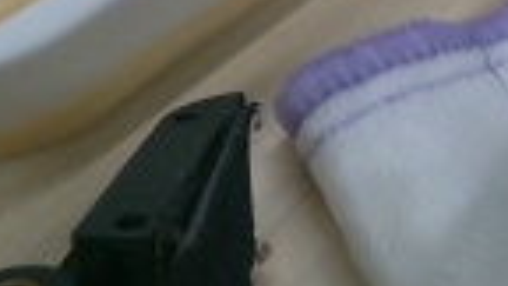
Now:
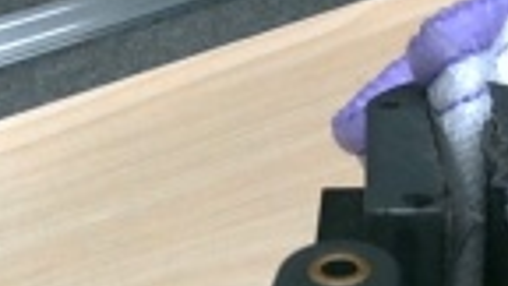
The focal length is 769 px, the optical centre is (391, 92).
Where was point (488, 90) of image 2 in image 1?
moved
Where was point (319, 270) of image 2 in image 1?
on the gripper
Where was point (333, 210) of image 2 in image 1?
on the gripper
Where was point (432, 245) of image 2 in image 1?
on the gripper
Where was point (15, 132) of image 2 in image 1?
out of view
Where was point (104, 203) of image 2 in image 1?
out of view
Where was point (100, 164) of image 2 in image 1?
out of view
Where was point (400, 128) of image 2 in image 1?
on the gripper
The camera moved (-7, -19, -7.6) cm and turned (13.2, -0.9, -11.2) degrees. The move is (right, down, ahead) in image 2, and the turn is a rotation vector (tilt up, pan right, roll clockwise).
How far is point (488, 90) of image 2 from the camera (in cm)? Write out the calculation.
Match in image 1: it moved, so can't triangulate
Depth ≈ 10.7 cm
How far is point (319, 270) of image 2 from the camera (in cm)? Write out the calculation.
Match in image 1: it moves with the camera, so can't triangulate
Depth ≈ 7.0 cm
